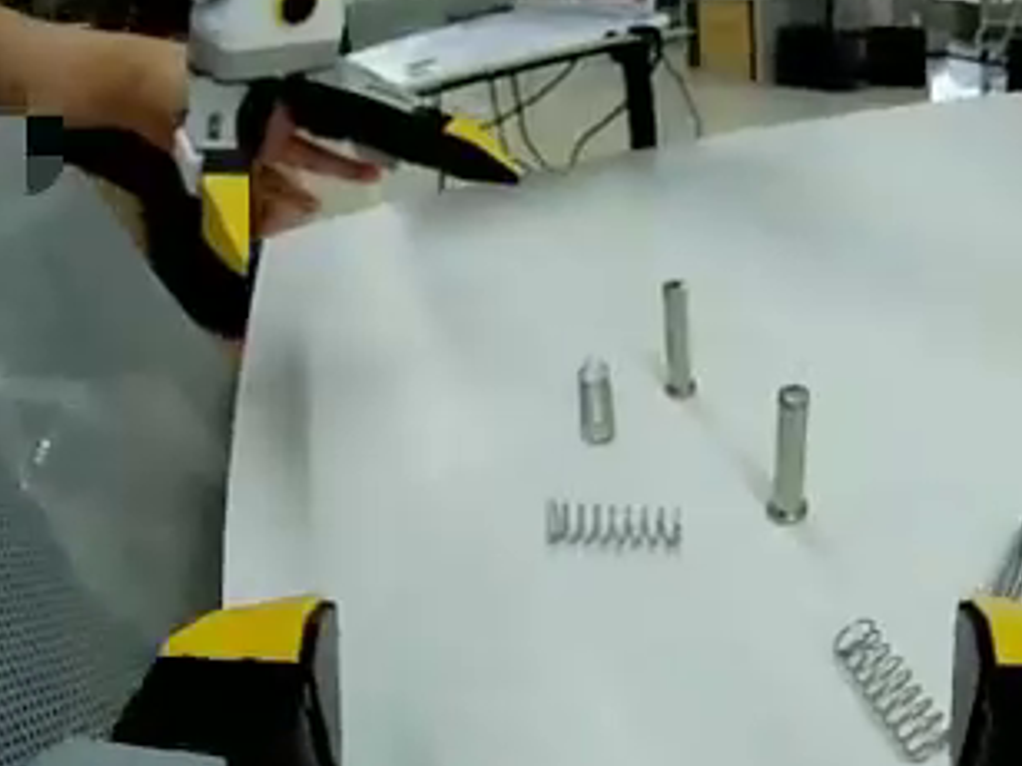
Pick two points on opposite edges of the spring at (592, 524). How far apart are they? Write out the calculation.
True size: about 5.4 cm
Opposite edges: (544, 521), (680, 530)
Size in the image = sqrt((680 - 544)^2 + (530 - 521)^2) = 136 px
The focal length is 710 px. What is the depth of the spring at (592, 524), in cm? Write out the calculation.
Distance = focal length * true size / size in the image = 710 * 5.4 / 136 = 28.2 cm
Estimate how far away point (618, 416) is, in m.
0.340
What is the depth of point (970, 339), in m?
0.365
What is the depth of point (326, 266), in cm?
56.8
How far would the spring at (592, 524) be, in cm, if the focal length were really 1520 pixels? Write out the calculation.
Distance = focal length * true size / size in the image = 1520 * 5.4 / 136 = 60.4 cm
